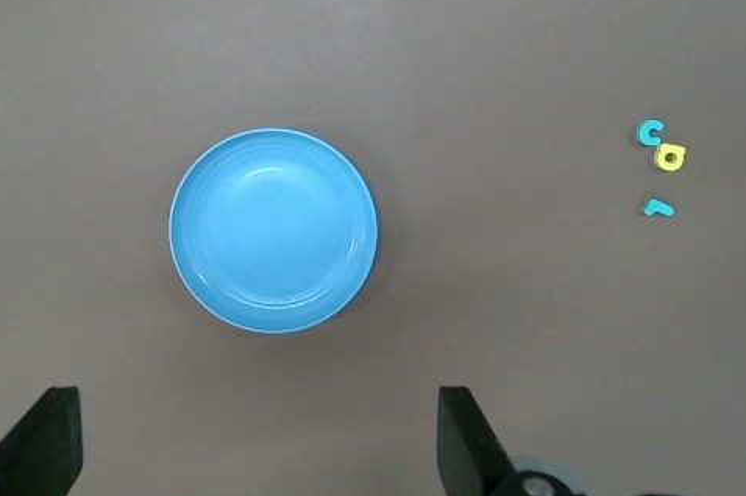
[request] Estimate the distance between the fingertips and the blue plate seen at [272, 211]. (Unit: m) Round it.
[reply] I estimate 0.43 m.
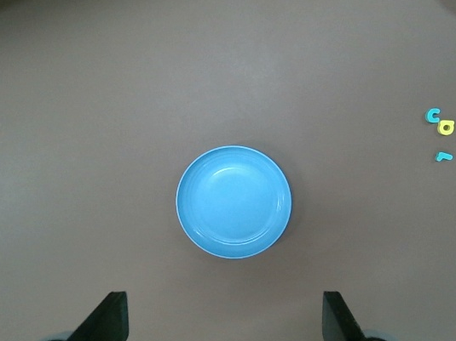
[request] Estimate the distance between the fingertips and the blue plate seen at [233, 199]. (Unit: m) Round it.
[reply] I estimate 0.42 m.
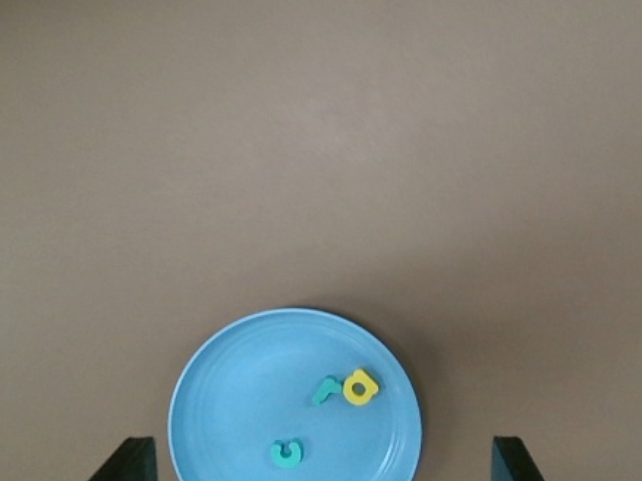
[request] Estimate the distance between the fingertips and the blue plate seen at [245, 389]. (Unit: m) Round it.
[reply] I estimate 0.31 m.
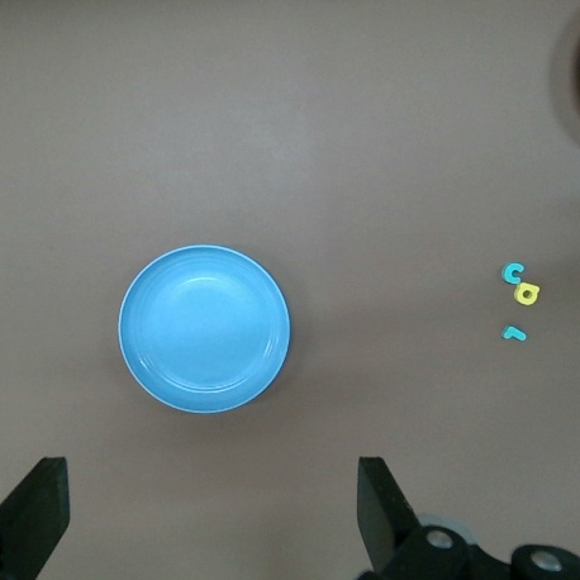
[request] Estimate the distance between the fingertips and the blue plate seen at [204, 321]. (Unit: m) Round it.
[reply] I estimate 0.42 m.
